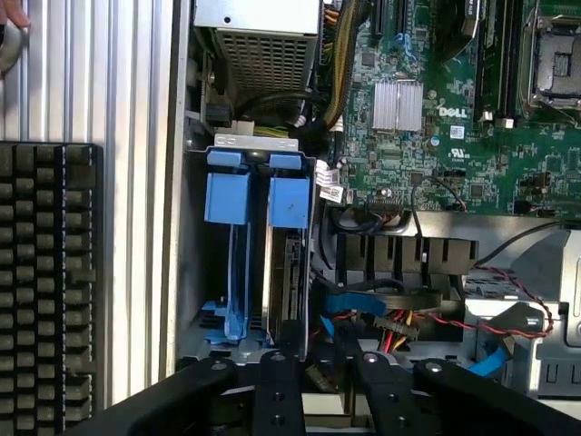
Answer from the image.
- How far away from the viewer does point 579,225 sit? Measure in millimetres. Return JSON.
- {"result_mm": 344}
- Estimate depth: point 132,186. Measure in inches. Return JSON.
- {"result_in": 13.7}
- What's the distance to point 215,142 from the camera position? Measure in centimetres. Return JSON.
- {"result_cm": 19.0}
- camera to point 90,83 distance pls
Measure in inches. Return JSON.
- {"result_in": 13.5}
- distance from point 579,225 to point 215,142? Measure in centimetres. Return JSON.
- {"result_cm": 35.9}
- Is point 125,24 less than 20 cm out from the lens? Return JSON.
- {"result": false}
